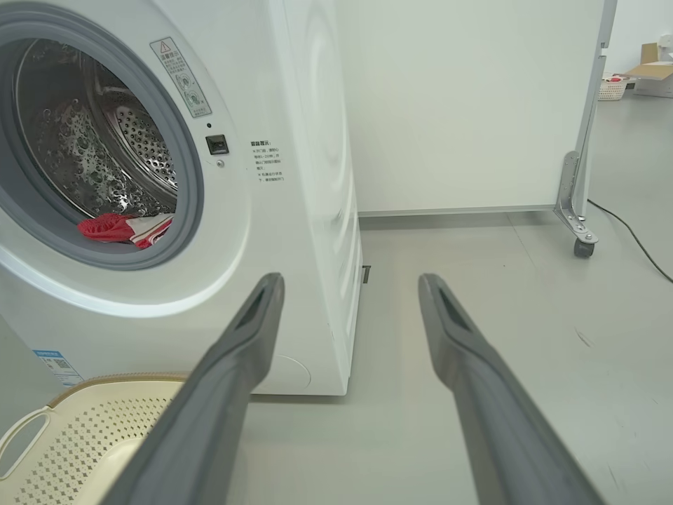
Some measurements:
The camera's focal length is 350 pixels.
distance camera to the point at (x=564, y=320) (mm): 696
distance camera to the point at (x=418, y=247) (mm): 1008
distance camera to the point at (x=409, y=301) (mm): 803
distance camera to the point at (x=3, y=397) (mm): 673
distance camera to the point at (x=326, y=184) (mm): 499
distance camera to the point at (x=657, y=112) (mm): 1945
